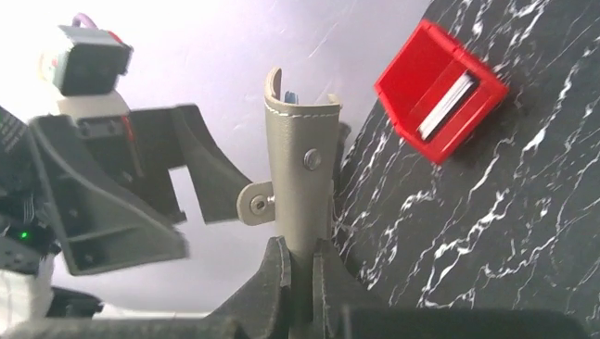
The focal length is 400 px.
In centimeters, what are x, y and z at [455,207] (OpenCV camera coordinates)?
(19.0, 4.6, 48.3)

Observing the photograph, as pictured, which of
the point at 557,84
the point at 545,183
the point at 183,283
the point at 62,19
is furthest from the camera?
the point at 183,283

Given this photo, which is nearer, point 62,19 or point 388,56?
point 62,19

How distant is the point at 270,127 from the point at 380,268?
487mm

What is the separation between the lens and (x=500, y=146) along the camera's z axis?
1.504 ft

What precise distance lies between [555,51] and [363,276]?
1.240ft

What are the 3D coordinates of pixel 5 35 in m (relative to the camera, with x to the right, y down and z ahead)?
(-0.469, -0.212, 0.662)

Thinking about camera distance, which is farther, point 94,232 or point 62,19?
point 62,19

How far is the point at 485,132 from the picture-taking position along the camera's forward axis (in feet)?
1.596

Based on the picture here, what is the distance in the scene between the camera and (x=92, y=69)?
28.9cm

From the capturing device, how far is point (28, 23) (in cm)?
66.3

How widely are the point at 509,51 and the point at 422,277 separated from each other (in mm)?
305

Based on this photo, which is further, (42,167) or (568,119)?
(568,119)

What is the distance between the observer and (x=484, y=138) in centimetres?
48.5

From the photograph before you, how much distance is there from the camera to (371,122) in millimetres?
757

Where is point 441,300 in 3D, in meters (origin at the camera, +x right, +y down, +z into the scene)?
(0.161, 0.149, 0.442)

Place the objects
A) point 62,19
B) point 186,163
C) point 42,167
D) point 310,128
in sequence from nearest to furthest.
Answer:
point 310,128, point 42,167, point 186,163, point 62,19

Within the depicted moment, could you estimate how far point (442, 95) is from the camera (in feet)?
1.929

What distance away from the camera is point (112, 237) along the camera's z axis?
0.816ft

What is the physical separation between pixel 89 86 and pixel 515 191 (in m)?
0.405

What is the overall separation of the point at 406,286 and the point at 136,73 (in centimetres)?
57.2

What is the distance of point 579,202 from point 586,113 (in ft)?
0.303

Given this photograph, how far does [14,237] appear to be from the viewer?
338 millimetres
